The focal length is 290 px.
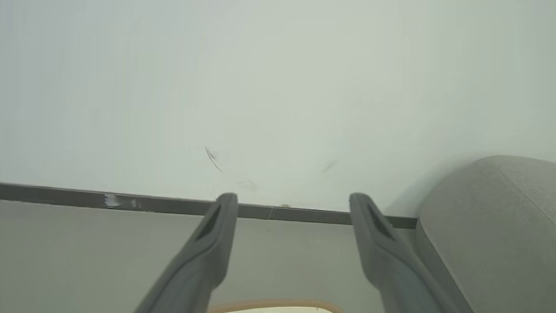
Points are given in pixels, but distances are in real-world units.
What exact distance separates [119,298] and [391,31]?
0.636 m

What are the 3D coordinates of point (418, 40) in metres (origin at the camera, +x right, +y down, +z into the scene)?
(0.231, -0.191, 0.456)

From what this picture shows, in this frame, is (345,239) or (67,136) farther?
(345,239)

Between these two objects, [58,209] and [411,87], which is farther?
[58,209]

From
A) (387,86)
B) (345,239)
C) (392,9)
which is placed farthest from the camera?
(345,239)

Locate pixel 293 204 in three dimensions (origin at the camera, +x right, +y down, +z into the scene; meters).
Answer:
(0.038, 0.119, 0.701)

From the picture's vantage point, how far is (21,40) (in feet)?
1.347

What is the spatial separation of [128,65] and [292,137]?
299 millimetres

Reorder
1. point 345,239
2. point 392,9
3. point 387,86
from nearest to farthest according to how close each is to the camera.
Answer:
point 392,9 → point 387,86 → point 345,239

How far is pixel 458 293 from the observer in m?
0.548

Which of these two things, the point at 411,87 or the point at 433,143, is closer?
the point at 411,87

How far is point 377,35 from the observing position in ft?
1.464

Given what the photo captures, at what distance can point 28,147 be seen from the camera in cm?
52.3

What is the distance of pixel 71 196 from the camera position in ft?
1.977

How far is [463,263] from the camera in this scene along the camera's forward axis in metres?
0.540

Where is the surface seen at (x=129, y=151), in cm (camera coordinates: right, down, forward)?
(-27.7, -0.8, 55.1)

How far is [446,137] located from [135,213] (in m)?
0.699

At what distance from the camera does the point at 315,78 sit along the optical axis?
48.9 cm

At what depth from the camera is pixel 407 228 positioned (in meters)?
0.799

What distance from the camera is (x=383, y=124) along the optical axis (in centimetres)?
56.3

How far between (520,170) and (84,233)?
85.6cm

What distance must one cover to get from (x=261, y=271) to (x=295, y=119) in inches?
12.74

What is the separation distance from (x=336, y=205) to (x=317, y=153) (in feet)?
0.635
